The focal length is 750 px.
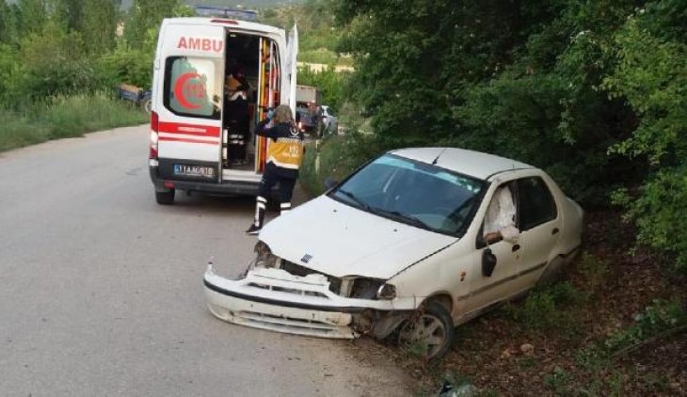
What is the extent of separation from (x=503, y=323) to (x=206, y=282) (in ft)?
9.25

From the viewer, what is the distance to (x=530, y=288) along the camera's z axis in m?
7.28

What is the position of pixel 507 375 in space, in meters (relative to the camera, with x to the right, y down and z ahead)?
(1.27, 1.37, 5.79)

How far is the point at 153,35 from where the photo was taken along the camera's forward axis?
193 feet

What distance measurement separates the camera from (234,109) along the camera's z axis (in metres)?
12.2

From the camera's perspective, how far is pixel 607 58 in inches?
246

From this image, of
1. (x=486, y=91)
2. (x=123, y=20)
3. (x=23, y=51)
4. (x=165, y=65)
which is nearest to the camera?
(x=486, y=91)

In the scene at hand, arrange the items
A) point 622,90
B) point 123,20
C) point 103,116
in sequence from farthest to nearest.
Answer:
point 123,20 → point 103,116 → point 622,90

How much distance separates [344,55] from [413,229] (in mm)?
6607

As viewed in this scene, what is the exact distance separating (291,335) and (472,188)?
2178 millimetres

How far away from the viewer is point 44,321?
18.6 ft

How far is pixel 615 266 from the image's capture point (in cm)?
797

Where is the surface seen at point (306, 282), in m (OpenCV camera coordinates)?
(-0.28, 0.63, 5.57)

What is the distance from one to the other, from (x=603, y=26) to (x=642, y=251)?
2.77 m

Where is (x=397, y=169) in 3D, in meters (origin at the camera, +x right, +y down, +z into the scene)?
(0.52, -0.27, 7.15)

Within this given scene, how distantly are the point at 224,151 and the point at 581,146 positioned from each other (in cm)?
494

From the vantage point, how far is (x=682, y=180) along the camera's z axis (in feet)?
15.4

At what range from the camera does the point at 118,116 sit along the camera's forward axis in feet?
106

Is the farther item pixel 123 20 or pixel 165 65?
pixel 123 20

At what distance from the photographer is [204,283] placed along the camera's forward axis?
6004mm

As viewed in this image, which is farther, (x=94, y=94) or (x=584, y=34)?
(x=94, y=94)

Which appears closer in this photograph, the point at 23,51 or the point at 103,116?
the point at 103,116

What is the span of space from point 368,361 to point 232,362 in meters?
1.00
